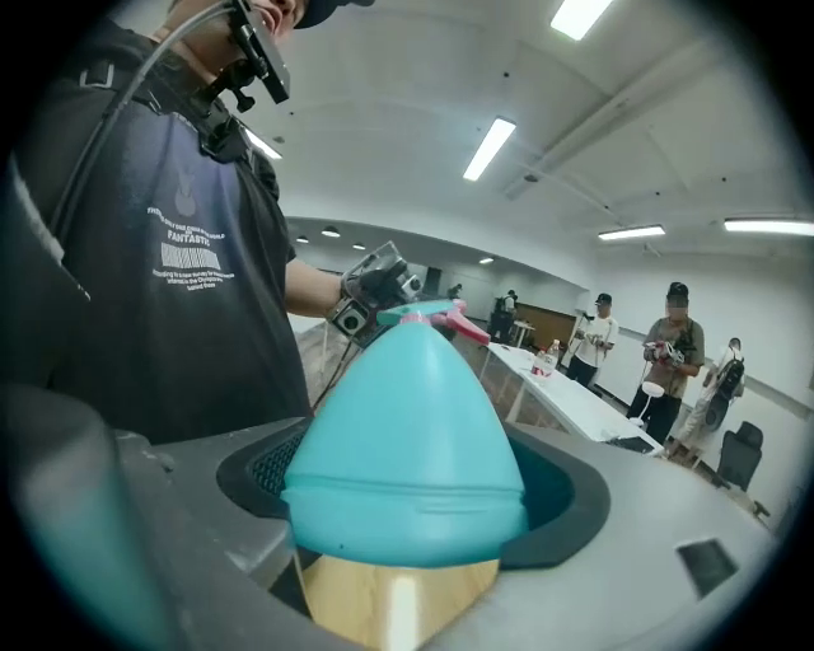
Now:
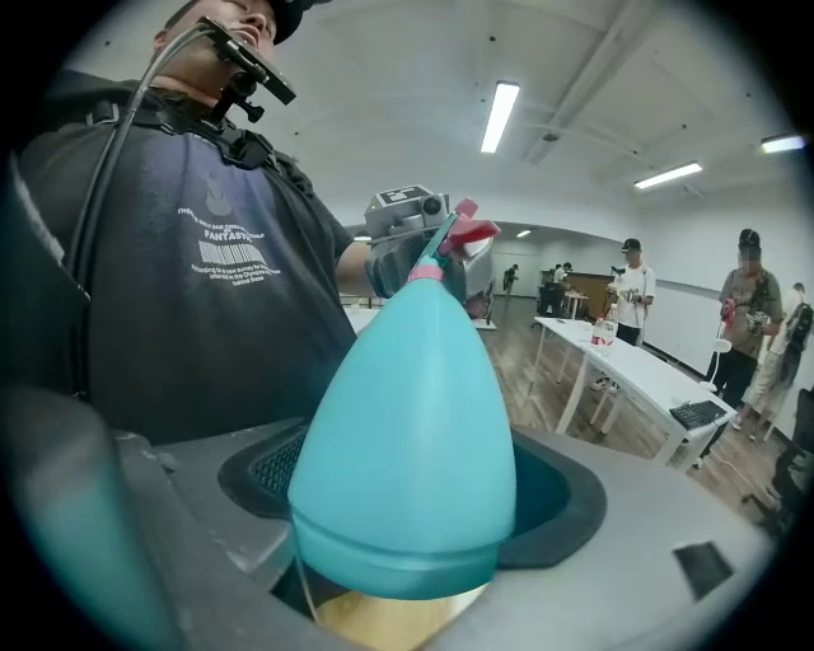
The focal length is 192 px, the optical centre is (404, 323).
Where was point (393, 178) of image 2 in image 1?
[375, 182]
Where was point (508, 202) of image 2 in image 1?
[477, 230]
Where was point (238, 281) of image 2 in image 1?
[192, 286]
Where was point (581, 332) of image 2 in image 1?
[523, 361]
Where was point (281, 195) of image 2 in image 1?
[248, 194]
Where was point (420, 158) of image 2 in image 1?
[405, 169]
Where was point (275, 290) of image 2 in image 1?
[225, 296]
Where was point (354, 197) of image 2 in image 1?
[332, 191]
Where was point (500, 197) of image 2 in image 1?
[471, 224]
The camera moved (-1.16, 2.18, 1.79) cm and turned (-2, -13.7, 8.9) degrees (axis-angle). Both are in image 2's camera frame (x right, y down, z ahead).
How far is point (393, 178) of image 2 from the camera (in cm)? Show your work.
Match in image 1: (375, 182)
Lens distortion: too large to triangulate
Depth by eye ~ 322.2 cm
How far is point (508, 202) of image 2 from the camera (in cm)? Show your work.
Match in image 1: (477, 230)
Lens distortion: too large to triangulate
Depth by eye ~ 312.5 cm
